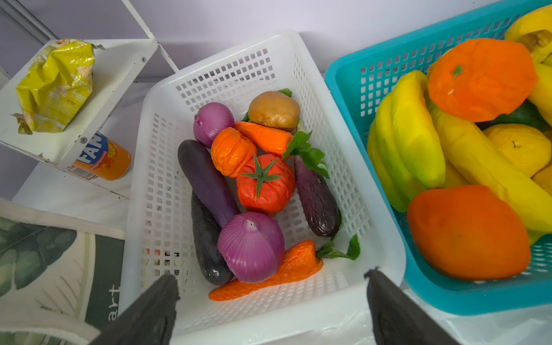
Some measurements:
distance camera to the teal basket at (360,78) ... 29.2 centimeters.
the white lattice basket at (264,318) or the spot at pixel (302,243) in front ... The white lattice basket at (264,318).
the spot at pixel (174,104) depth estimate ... 36.9 centimeters.
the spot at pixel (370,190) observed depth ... 20.1 centimeters.
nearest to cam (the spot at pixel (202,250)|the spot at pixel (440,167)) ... The spot at pixel (440,167).
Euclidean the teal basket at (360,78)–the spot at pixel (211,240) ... 27.7 centimeters.
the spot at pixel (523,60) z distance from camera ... 17.7 centimeters.
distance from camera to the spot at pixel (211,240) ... 28.4 centimeters.
